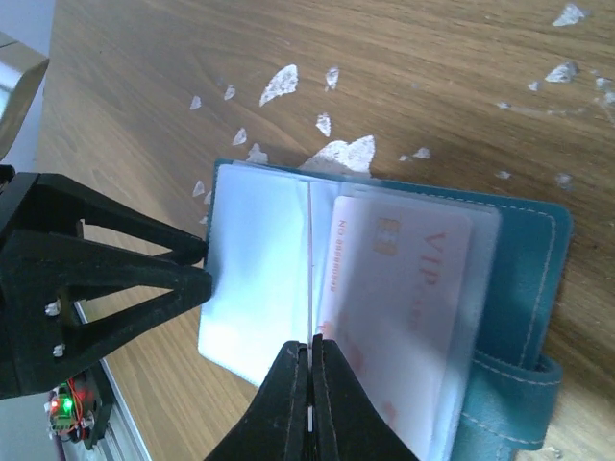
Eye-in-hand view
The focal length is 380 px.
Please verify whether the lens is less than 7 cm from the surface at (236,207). No
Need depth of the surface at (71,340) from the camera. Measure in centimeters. 15.5 cm
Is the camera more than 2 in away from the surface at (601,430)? Yes
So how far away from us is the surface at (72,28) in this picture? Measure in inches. 15.1 in
